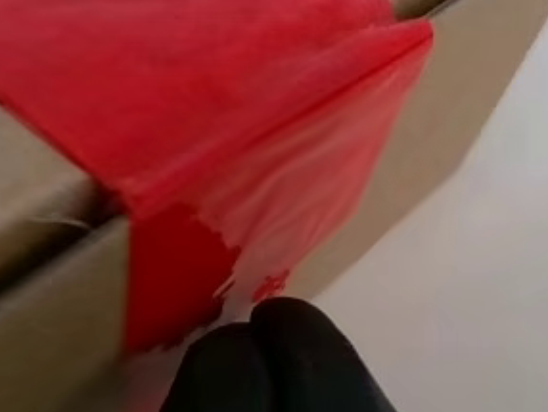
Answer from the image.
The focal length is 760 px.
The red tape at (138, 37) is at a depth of 0.076 m.
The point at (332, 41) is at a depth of 0.081 m.
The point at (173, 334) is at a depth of 0.081 m.
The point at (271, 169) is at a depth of 0.076 m.
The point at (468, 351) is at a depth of 0.137 m.
